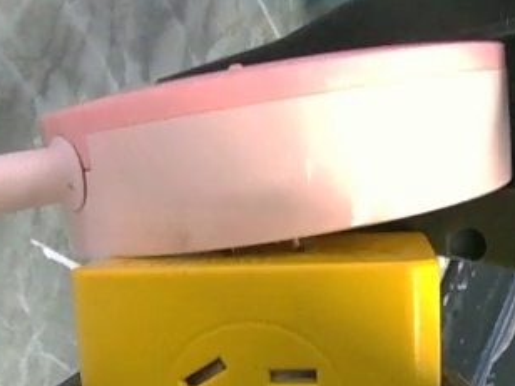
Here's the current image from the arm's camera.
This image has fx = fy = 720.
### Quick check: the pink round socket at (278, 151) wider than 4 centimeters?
no

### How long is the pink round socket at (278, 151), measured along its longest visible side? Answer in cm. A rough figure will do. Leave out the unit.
8

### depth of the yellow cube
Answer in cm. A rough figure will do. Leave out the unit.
12

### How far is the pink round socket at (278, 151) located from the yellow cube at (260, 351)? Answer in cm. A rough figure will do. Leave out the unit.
3

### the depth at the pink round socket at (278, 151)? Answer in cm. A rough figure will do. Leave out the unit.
12

